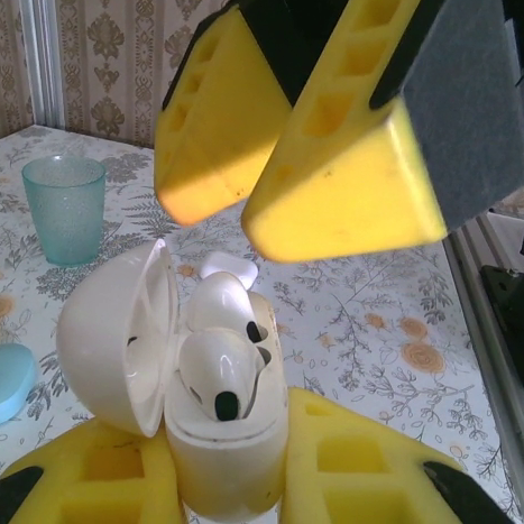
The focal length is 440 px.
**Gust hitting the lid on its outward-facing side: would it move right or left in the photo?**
right

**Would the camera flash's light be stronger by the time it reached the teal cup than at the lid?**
no

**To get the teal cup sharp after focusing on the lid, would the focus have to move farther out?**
yes

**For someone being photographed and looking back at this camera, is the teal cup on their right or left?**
right

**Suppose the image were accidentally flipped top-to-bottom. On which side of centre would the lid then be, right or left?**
left

